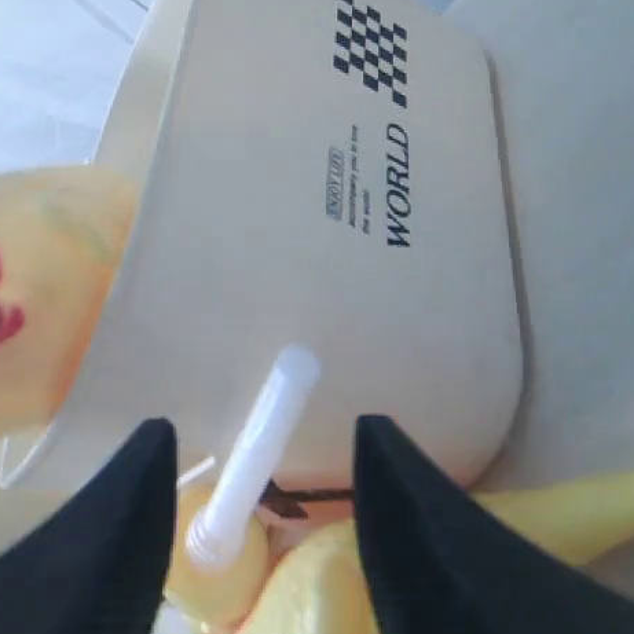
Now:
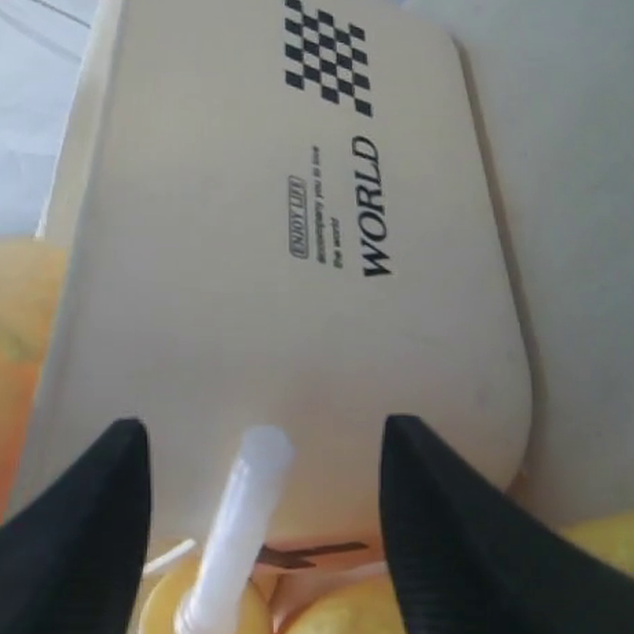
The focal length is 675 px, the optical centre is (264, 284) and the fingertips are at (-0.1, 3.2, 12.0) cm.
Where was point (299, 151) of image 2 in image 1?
[340, 128]
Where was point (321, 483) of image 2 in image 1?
[331, 419]
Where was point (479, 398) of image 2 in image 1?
[476, 368]
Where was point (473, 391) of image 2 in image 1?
[472, 360]
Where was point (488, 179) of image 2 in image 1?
[504, 182]
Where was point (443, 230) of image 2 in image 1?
[459, 218]
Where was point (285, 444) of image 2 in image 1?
[313, 361]
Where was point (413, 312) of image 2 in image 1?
[425, 283]
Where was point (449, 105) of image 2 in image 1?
[475, 111]
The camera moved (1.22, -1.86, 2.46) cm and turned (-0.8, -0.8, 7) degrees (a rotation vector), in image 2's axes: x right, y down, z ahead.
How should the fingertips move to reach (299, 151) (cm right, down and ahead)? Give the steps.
Match in image 1: (340, 128)
Lens distortion: small
Corrected for the turn = (340, 128) rotated by (0.8, 0.8, -7) degrees = (330, 109)
Shift in y = 109 - 151 = -42 px
Pixels from centre = 109 - 284 = -175 px
Depth = (focal length * move down - pixels from centre * move ahead) / shift = (675 * (-1.86) - (-175) * 2.46) / (-42) = (-1255.5 - (-430.5)) / (-42) = -825 / (-42) = 19.6 cm
Right of the camera = (x - centre x) * depth / focal length = (299 - 264) * 19.6 / 675 = 1.0 cm
Down from the camera = (y - centre y) * depth / focal length = (151 - 284) * 19.6 / 675 = -3.9 cm
From the fingertips = (right, down, depth) - fingertips = (1.0, -3.9, 19.6) - (-0.1, 3.2, 12.0) = (1.1, -7.1, 7.6) cm
Would closing now pinch that exact spot? no
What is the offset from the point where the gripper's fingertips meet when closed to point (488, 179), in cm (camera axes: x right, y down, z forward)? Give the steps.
Match in image 1: (504, 182)
Lens distortion: small
Corrected for the turn = (504, 182) rotated by (0.8, 0.8, -7) degrees = (500, 143)
Shift in y = 143 - 179 = -36 px
Pixels from centre = 143 - 284 = -141 px
Depth = (focal length * move down - pixels from centre * move ahead) / shift = (675 * (-1.86) - (-141) * 2.46) / (-36) = (-1255.5 - (-346.86)) / (-36) = -908.64 / (-36) = 25.2 cm
Right of the camera = (x - centre x) * depth / focal length = (488 - 264) * 25.2 / 675 = 8.4 cm
Down from the camera = (y - centre y) * depth / focal length = (179 - 284) * 25.2 / 675 = -3.9 cm
From the fingertips = (right, down, depth) - fingertips = (8.4, -3.9, 25.2) - (-0.1, 3.2, 12.0) = (8.5, -7.1, 13.2) cm
Would closing now pinch that exact spot? no
